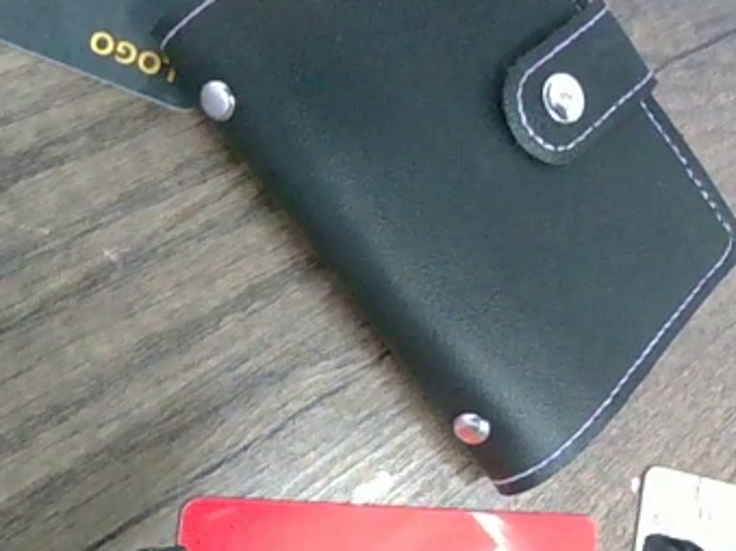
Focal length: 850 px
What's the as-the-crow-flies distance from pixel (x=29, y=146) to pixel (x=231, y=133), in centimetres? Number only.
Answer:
3.3
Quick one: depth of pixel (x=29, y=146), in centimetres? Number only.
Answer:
14.4
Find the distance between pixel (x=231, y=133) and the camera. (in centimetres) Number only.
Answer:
14.9
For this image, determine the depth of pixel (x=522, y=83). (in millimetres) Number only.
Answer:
157
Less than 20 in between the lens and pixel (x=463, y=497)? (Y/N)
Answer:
Y.
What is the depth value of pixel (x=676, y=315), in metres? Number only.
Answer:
0.171
